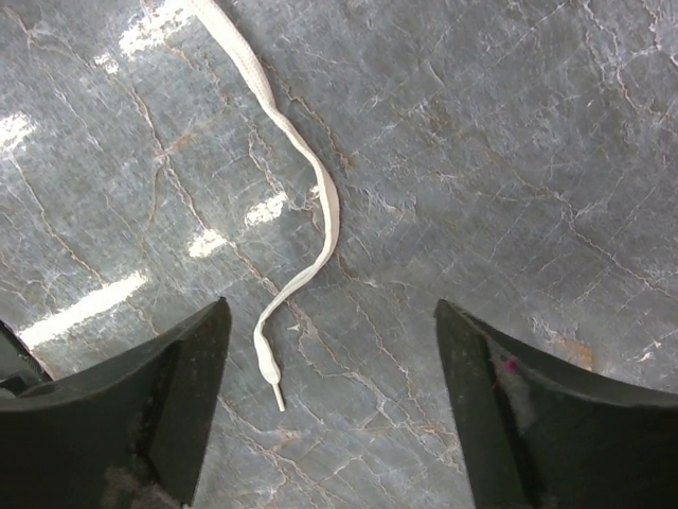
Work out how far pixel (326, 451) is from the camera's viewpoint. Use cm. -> 24.3
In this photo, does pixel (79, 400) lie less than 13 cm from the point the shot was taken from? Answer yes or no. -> yes
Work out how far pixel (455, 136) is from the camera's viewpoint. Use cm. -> 17.1
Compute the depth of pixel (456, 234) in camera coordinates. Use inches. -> 7.4
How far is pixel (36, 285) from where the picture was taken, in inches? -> 8.5
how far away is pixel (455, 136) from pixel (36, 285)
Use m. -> 0.222
